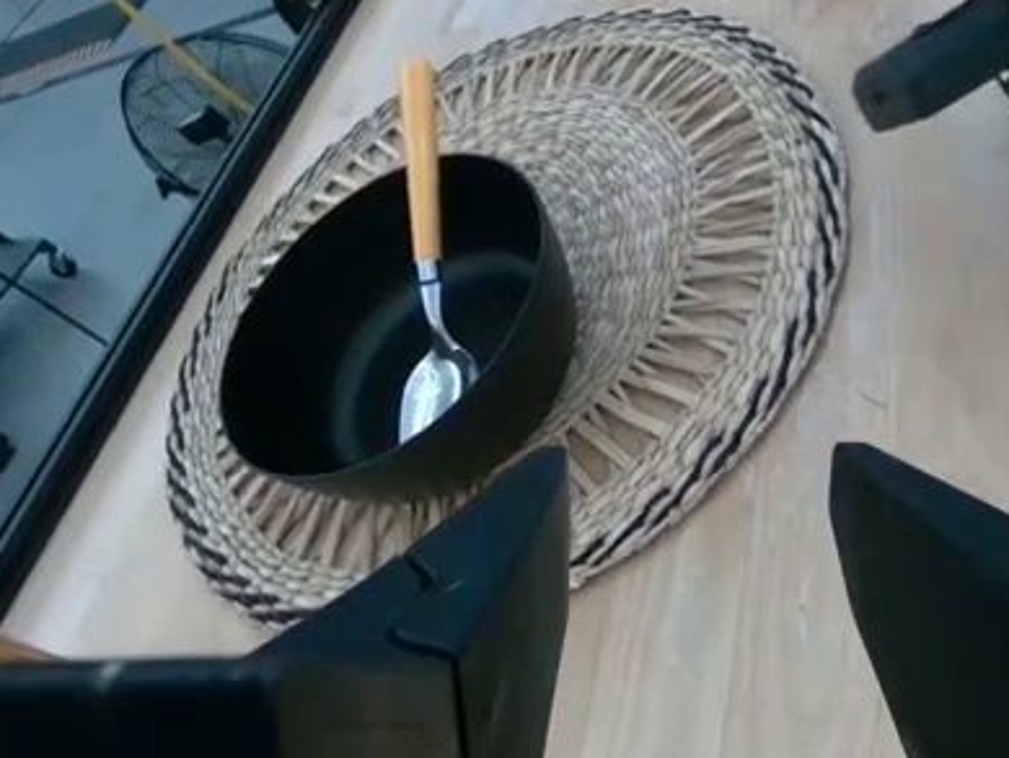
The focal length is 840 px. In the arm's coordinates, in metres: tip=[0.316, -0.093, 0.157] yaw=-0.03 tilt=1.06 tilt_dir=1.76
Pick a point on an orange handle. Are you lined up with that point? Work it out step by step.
Orange handle: pixel (420, 161)
Where the gripper would land, going straight down: (871, 749)
Error right in the image ≈ -0.143 m
Error up in the image ≈ 0.235 m
Image right, in the arm's axes = (cos(yaw), sin(yaw)) = (cos(-0.03), sin(-0.03)) = (1.000, -0.030)
Image up, in the arm's axes = (-sin(yaw), cos(yaw)) = (0.030, 1.000)
Move = error right × image right + error up × image up = -0.143 × (1.000, -0.030) + 0.235 × (0.030, 1.000) = (-0.136, 0.239) m
Goal = tip + move = (0.316, -0.093) + (-0.136, 0.239) = (0.180, 0.146) m
Distance to move = √((-0.136)² + 0.239²) = 0.275 m
Lined up (within 0.02 m)? 0.275 ≥ 0.02, so no
